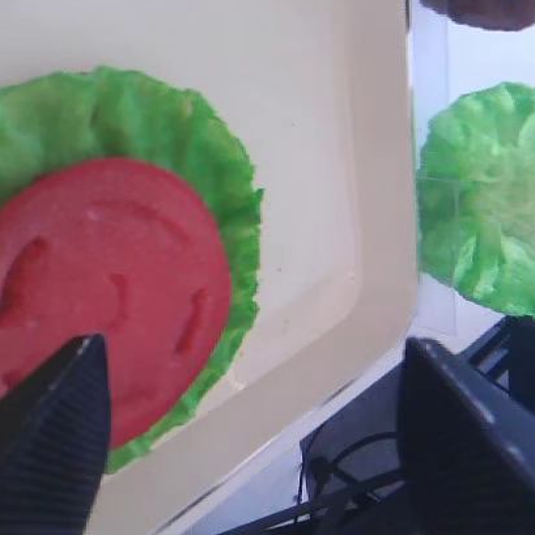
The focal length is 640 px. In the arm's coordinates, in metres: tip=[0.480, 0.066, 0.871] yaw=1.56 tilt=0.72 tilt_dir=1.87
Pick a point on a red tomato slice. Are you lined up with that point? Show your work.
Red tomato slice: at (109, 249)
Going straight down, the gripper lands at: (99, 290)
Offset right in the image ≈ 0.003 m
Offset up in the image ≈ 0.011 m
Image right, in the arm's axes = (cos(yaw), sin(yaw)) = (cos(1.56), sin(1.56)) = (0.011, 1.000)
Image up, in the arm's axes = (-sin(yaw), cos(yaw)) = (-1.000, 0.011)
Move = offset right × image right + offset up × image up = 0.003 × (0.011, 1.000) + 0.011 × (-1.000, 0.011) = (-0.011, 0.003) m
Target = tip + move = (0.480, 0.066) + (-0.011, 0.003) = (0.469, 0.069) m
Distance to move = √((-0.011)² + 0.003²) = 0.011 m
Lined up (within 0.02 m)? 0.011 < 0.02, so yes
